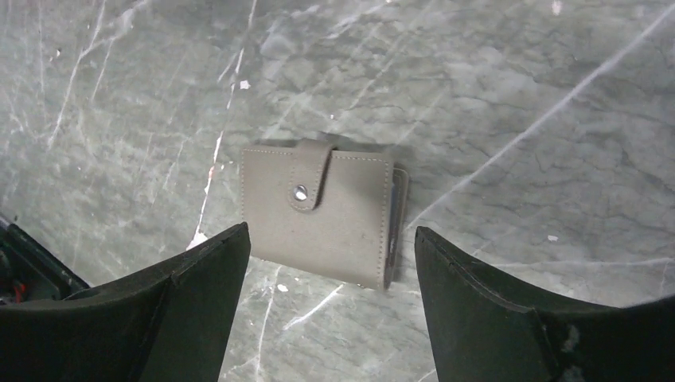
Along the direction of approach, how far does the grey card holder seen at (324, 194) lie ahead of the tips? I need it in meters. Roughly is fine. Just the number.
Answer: 0.05
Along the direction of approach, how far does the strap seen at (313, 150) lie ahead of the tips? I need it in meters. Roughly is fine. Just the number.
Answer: 0.06
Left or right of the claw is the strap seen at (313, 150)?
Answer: left
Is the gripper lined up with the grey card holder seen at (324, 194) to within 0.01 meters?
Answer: No.
